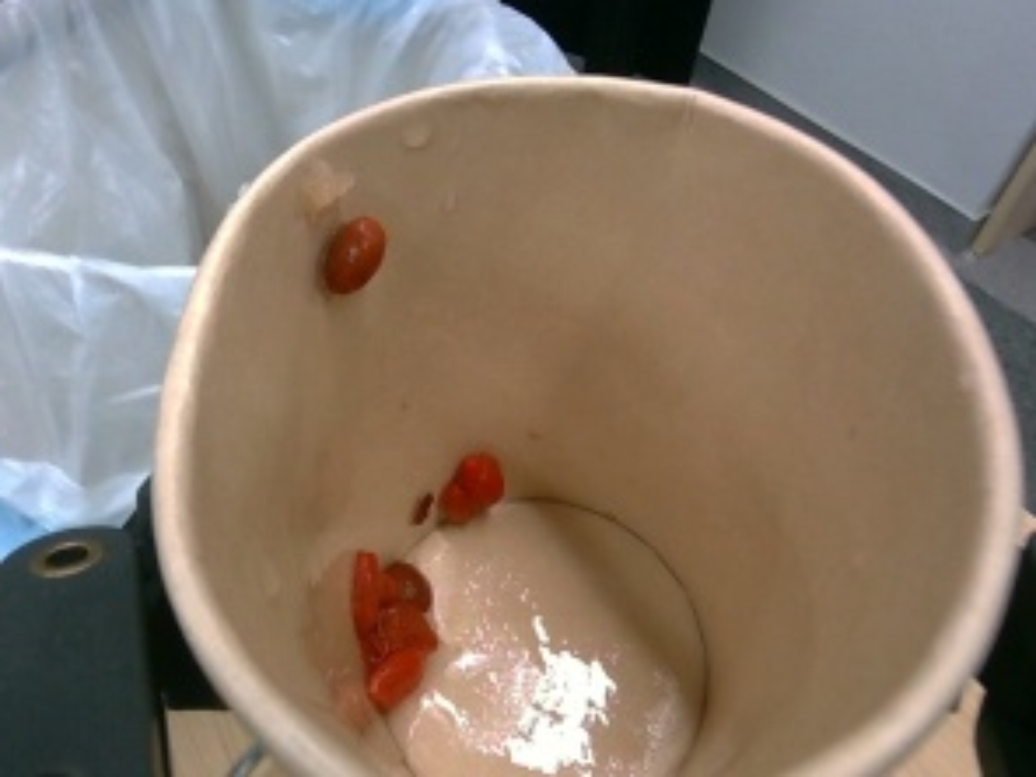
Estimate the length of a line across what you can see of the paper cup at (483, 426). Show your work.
Physical span ≈ 7.8 cm
Endpoints: (159, 426), (1013, 426)
Span in the image = 1013 - 159 = 854 px
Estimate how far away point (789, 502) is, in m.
0.106
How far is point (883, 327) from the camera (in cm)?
8.4
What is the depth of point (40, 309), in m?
0.191
